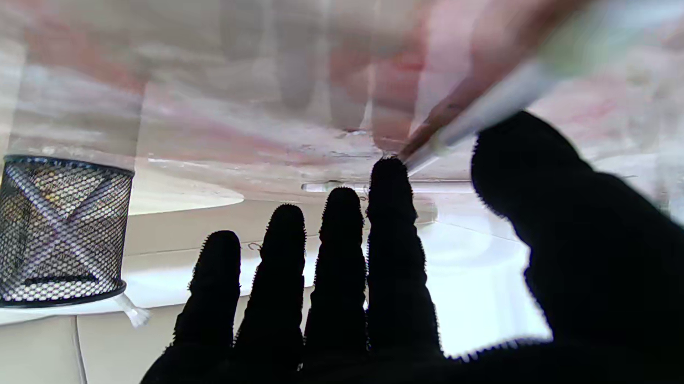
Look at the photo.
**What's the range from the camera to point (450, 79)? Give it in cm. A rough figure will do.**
It's about 7cm away.

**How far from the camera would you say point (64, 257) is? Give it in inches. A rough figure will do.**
Looks like 8in.

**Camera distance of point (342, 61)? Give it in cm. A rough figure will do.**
Approximately 7cm.

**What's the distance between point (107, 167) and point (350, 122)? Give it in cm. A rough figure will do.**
Just about 22cm.

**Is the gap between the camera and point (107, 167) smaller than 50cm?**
Yep

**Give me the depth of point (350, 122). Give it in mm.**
It's roughly 106mm from the lens.

